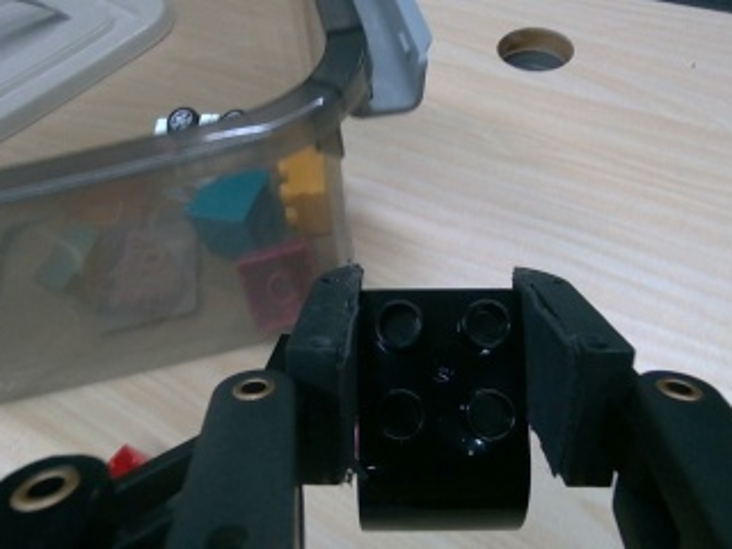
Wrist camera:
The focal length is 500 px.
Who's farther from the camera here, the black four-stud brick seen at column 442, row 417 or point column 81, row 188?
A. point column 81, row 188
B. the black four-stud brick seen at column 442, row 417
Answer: A
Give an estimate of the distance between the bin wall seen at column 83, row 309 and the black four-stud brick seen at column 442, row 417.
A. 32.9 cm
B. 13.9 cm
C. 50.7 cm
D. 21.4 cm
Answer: B
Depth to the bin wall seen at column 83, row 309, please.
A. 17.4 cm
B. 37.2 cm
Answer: A
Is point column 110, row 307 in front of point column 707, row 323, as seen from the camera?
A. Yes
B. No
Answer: A
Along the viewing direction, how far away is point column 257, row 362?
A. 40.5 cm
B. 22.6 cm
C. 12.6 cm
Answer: B
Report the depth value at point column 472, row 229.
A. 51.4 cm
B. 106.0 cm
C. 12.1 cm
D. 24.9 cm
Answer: D
